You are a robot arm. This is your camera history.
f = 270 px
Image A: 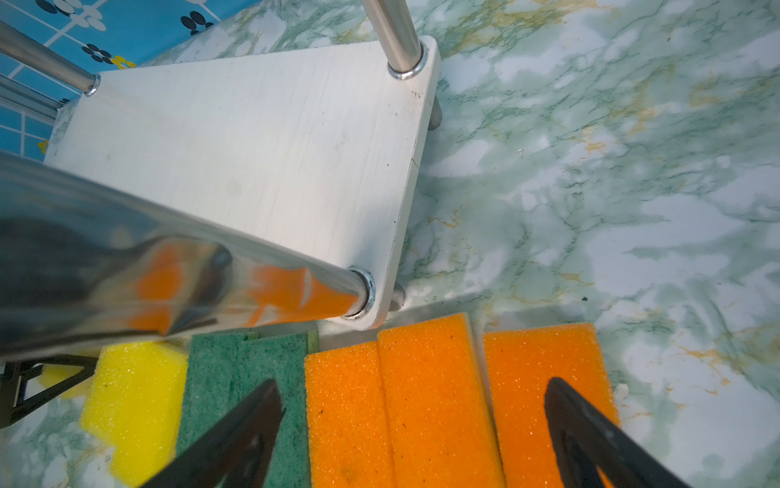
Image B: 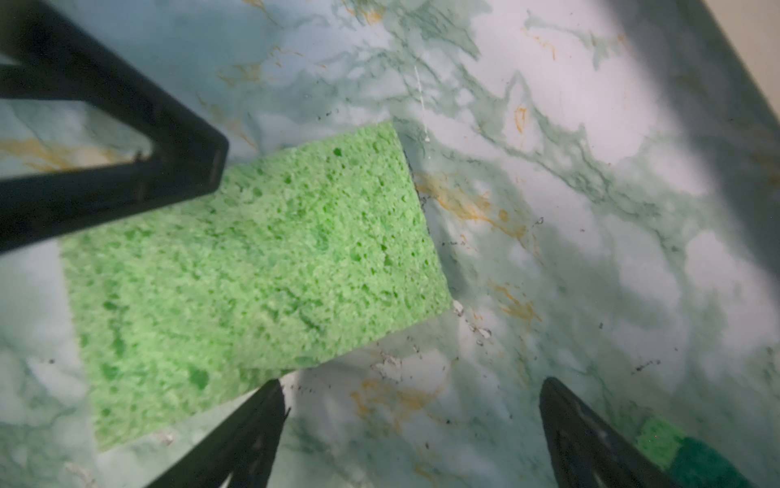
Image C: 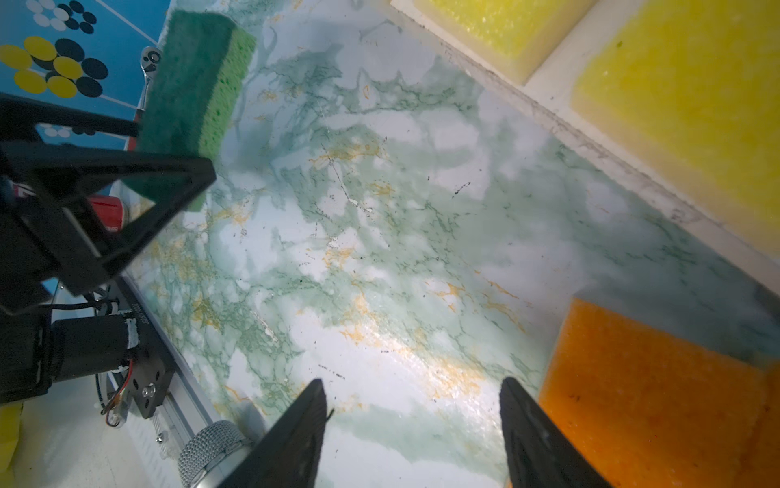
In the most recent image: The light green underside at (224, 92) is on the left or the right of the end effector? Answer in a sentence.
That's left.

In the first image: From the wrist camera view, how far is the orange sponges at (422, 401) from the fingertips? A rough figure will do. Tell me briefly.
About 11 cm straight-line.

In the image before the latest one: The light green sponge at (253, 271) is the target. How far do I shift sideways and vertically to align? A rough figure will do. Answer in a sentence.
5 cm left and 4 cm up should do it.

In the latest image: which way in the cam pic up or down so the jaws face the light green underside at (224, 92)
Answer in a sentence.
I'd say up.

